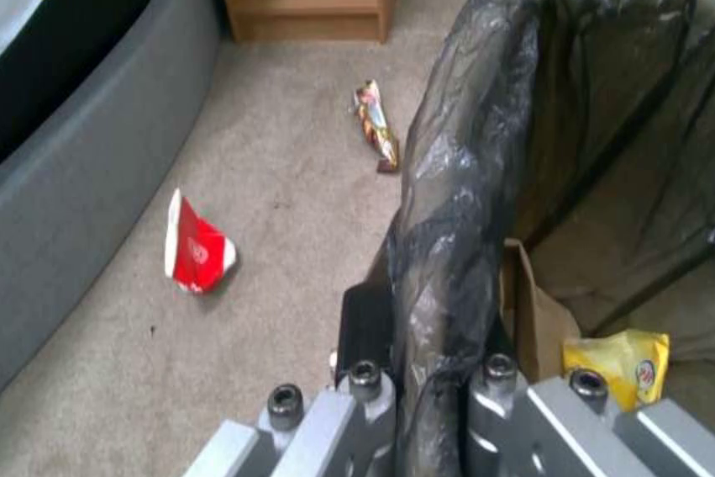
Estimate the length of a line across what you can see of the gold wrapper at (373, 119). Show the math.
Actual span ~ 18.0 cm
Endpoints: (362, 87), (392, 172)
Span in the image = sqrt((392 - 362)**2 + (172 - 87)**2) = 90 px
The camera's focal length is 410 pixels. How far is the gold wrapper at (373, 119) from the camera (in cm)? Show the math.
Distance = focal length * actual span / span in the image = 410 * 18.0 / 90 = 82.0 cm
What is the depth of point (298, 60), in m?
0.998
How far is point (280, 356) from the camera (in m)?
0.597
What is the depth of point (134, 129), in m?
0.721
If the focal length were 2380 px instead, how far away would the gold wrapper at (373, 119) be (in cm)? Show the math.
Distance = focal length * actual span / span in the image = 2380 * 18.0 / 90 = 476.0 cm
